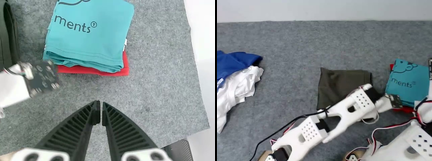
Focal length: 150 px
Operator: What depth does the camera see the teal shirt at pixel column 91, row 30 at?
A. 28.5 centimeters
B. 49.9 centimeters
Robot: A.
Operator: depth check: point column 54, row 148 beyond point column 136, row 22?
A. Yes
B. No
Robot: B.
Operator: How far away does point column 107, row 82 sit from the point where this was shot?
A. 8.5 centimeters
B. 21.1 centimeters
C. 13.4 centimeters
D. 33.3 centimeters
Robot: D.
